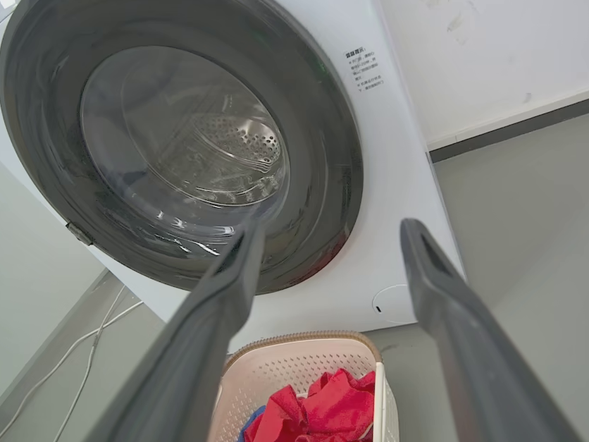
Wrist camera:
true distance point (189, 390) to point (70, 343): 1486 mm
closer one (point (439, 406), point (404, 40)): point (439, 406)
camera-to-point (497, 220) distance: 773 mm
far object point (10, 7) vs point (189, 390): point (10, 7)
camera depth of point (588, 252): 601 mm
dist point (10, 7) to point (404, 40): 790 mm
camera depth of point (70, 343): 1282 mm
